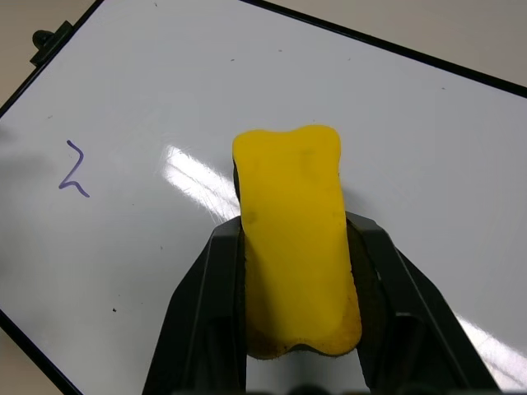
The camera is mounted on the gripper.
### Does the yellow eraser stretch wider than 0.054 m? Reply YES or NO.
NO.

